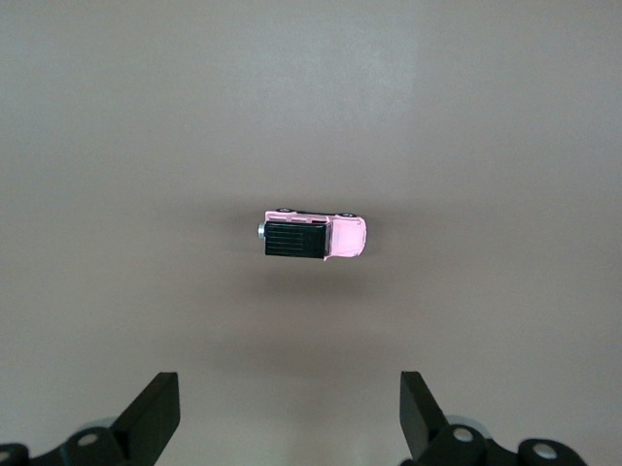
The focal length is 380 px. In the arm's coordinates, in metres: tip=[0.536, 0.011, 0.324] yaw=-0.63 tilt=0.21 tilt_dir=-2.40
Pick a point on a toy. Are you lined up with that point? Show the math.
Toy: at (293, 233)
Going straight down, the gripper lands at: (314, 224)
Error right in the picture: about -0.023 m
Error up in the picture: about -0.009 m
Picture right, in the arm's axes = (cos(yaw), sin(yaw)) = (cos(-0.63), sin(-0.63)) = (0.808, -0.589)
Picture up, in the arm's axes = (-sin(yaw), cos(yaw)) = (0.589, 0.808)
Move = error right * picture right + error up * picture up = -0.023 * (0.808, -0.589) + (-0.009) * (0.589, 0.808) = (-0.024, 0.006) m
Goal = tip + move = (0.536, 0.011) + (-0.024, 0.006) = (0.512, 0.017) m
Length of the move = sqrt((-0.024)^2 + 0.006^2) = 0.025 m
Lined up (within 0.02 m)? 0.025 >= 0.02, so no
